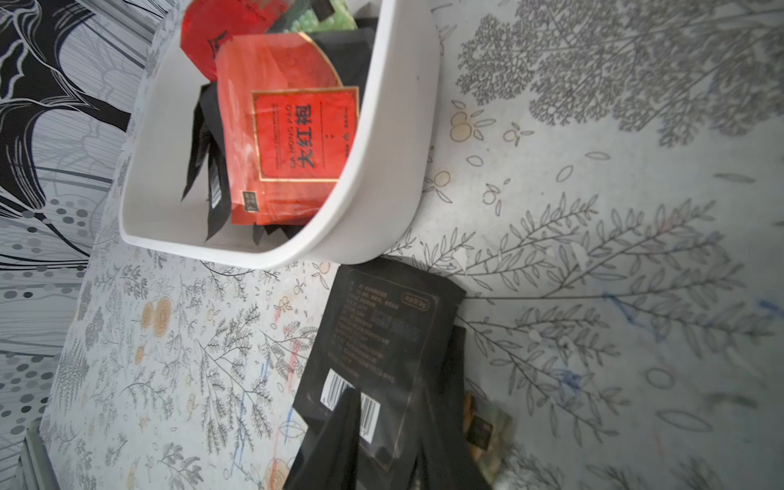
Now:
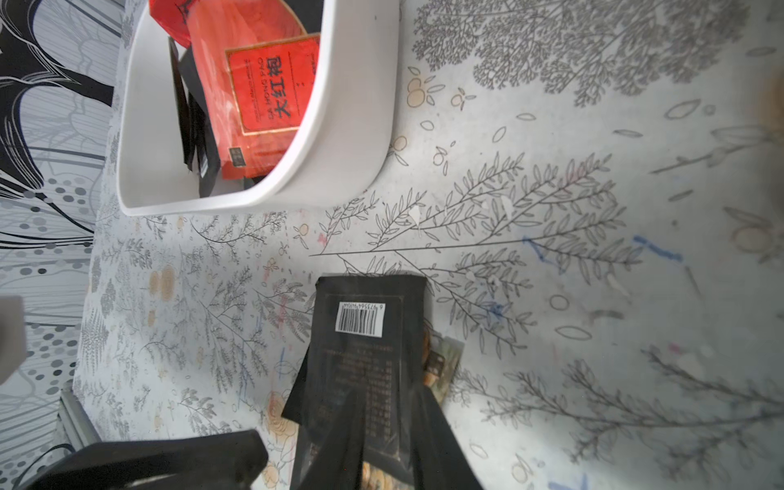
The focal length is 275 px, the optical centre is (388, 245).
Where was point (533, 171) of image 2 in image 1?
[612, 216]
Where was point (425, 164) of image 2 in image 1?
[473, 203]
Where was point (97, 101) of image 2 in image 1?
[112, 126]
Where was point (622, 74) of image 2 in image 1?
[719, 113]
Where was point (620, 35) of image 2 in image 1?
[711, 72]
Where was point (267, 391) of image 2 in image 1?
[269, 457]
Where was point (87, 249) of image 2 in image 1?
[80, 273]
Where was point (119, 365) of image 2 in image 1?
[95, 407]
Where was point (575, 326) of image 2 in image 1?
[686, 411]
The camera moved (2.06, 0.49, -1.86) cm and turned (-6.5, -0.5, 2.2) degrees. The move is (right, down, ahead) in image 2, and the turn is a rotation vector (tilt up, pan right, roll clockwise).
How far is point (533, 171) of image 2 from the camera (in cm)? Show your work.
Match in image 1: (612, 216)
Lens distortion: small
Corrected for the turn = (612, 216) rotated by (6.5, 0.5, -2.2) degrees = (619, 175)
Shift in x = 619 - 533 = 86 px
Pixels from centre = 619 - 388 = 231 px
Depth = (focal length · move right - pixels from centre · move ahead) / shift = (275 · 2.06 - 231 · (-1.86)) / 86 = (566.5 - (-429.66)) / 86 = 996.16 / 86 = 11.6 cm
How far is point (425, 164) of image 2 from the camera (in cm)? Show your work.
Match in image 1: (473, 203)
Lens distortion: small
Corrected for the turn = (473, 203) rotated by (6.5, 0.5, -2.2) degrees = (475, 167)
Shift in x = 475 - 425 = 50 px
Pixels from centre = 475 - 388 = 87 px
Depth = (focal length · move right - pixels from centre · move ahead) / shift = (275 · 2.06 - 87 · (-1.86)) / 50 = (566.5 - (-161.82)) / 50 = 728.32 / 50 = 14.6 cm
